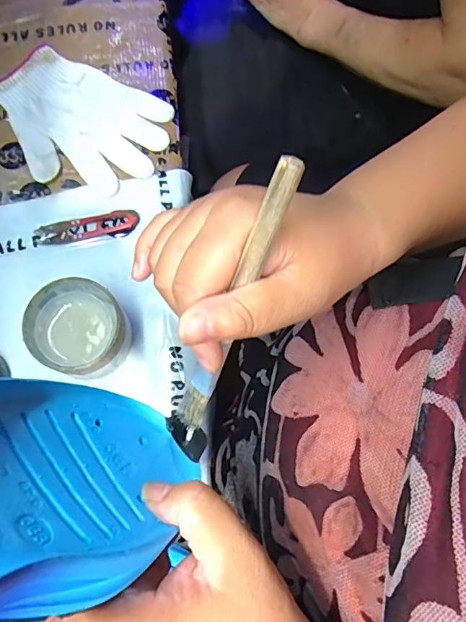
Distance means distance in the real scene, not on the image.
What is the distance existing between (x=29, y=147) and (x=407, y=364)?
44.2cm

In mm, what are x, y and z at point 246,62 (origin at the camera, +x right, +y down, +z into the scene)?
(19, -362, 680)

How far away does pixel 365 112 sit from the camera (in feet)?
2.153

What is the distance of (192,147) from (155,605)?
0.586m

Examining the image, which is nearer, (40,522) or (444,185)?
(40,522)

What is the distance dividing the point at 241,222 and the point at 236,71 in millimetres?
571

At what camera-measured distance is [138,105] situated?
1.687ft

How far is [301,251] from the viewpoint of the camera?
0.695 ft

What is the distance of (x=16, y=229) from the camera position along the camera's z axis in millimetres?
475

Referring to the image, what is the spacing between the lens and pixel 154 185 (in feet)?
1.617

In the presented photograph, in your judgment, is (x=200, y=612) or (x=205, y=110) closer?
(x=200, y=612)

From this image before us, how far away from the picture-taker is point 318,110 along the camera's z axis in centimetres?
65.5

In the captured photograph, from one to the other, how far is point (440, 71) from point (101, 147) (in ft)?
1.192

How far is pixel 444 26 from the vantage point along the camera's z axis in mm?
462

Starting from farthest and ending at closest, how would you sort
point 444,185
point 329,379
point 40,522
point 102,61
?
point 102,61 > point 329,379 > point 444,185 > point 40,522

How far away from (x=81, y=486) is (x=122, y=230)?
323 mm

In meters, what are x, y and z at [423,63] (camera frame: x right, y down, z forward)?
(0.201, -0.261, 0.492)

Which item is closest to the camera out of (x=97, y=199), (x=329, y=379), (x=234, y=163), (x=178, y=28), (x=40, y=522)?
(x=40, y=522)

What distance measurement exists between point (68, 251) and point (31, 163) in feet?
0.353

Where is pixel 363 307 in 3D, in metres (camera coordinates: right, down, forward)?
(0.083, -0.003, 0.296)

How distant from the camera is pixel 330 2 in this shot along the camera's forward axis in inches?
22.32

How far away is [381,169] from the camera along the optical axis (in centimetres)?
26.3
